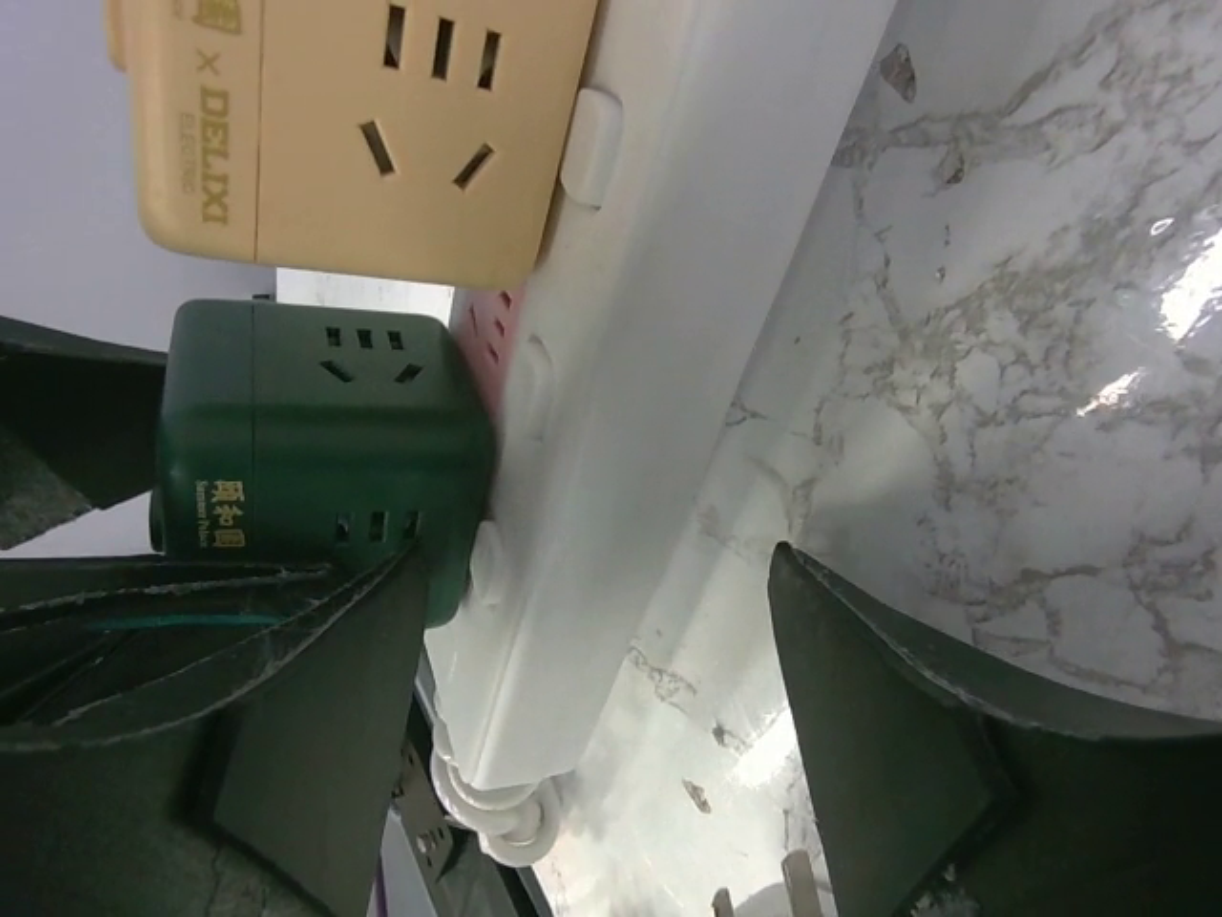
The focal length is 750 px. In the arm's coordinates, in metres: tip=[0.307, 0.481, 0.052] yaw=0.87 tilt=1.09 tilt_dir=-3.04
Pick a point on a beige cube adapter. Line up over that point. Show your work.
Beige cube adapter: pixel (375, 138)
Where the gripper would land: (598, 564)
Error right in the image: about 0.008 m, ignoring height (the point only appears left of the landing spot because of the viewpoint)
Error up in the image: about 0.073 m
Image right, in the arm's axes = (cos(yaw), sin(yaw)) = (cos(0.87), sin(0.87)) = (0.645, 0.764)
Image up, in the arm's axes = (-sin(yaw), cos(yaw)) = (-0.764, 0.645)
Move = error right * image right + error up * image up = 0.008 * (0.645, 0.764) + 0.073 * (-0.764, 0.645) = (-0.051, 0.053) m
New position = tip + move = (0.307, 0.481) + (-0.051, 0.053) = (0.256, 0.534) m
Length of the move = sqrt((-0.051)^2 + 0.053^2) = 0.074 m
Lined up before the move (within 0.02 m)? 0.074 >= 0.02, so no
